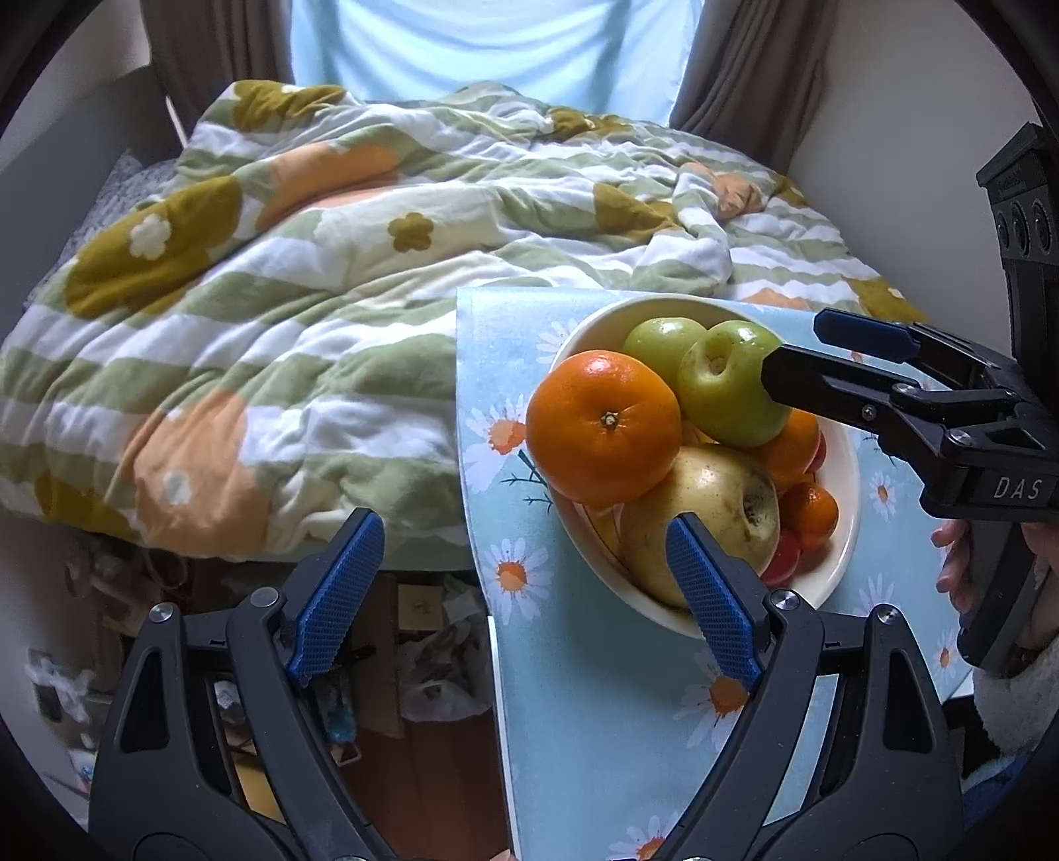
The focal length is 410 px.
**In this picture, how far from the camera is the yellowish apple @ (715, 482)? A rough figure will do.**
14 centimeters

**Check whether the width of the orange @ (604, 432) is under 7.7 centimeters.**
yep

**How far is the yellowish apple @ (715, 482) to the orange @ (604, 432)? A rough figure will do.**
5 centimeters

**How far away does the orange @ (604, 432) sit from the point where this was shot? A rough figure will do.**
13 centimeters

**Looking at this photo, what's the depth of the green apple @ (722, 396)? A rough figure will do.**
15 centimeters

